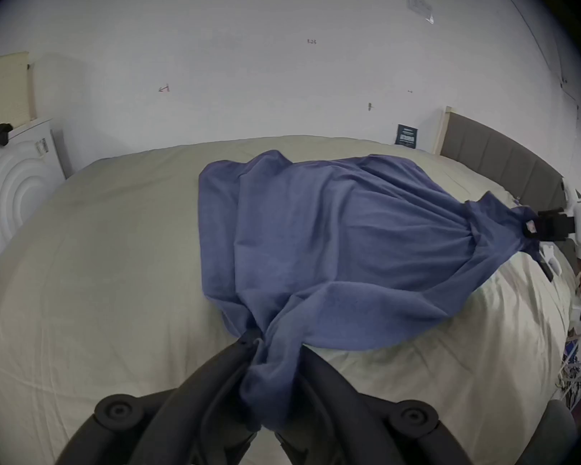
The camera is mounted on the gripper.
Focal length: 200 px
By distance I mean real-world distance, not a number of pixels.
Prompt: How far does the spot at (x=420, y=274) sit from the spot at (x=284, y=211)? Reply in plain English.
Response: Somewhere around 204 mm.

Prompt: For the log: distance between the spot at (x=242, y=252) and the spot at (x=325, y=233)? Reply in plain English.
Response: I get 110 mm.

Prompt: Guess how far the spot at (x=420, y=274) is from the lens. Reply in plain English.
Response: 214 mm or so.

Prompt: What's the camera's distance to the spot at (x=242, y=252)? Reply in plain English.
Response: Close to 229 mm.

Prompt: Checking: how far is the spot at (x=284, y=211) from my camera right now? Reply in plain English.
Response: I'd estimate 299 mm.

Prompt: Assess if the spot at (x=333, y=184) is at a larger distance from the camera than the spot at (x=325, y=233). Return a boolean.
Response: True

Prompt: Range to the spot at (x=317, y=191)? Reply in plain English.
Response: Depth: 337 mm.

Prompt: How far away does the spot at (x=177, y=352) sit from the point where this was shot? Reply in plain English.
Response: The spot at (x=177, y=352) sits about 138 mm away.

